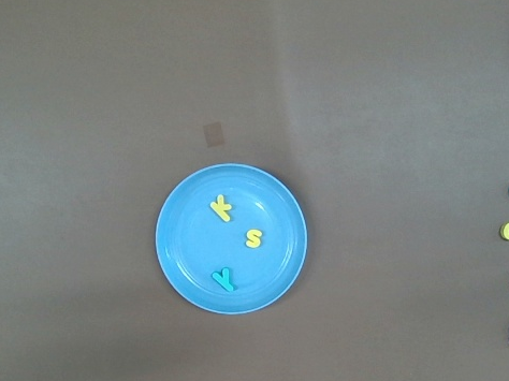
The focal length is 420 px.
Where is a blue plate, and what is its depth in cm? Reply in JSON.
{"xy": [232, 261], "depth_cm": 56.4}
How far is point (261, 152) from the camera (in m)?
0.551
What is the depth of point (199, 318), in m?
0.579
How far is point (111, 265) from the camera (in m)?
0.574
